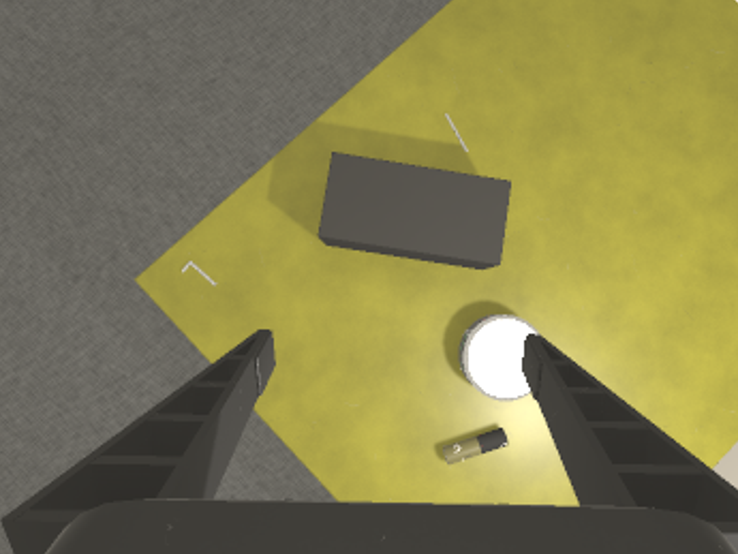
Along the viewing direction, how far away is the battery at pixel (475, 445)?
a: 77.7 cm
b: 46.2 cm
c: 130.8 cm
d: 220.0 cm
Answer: b
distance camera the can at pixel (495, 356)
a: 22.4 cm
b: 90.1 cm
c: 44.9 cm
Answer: c
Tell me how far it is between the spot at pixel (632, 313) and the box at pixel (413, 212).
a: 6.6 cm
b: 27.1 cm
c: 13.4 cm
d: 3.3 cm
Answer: b
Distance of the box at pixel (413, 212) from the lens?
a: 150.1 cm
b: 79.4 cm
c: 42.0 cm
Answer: c
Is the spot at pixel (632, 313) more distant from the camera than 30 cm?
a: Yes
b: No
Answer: a
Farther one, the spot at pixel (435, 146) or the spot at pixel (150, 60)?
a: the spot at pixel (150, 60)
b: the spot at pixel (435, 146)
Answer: a
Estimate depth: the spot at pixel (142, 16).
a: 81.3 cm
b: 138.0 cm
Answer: b
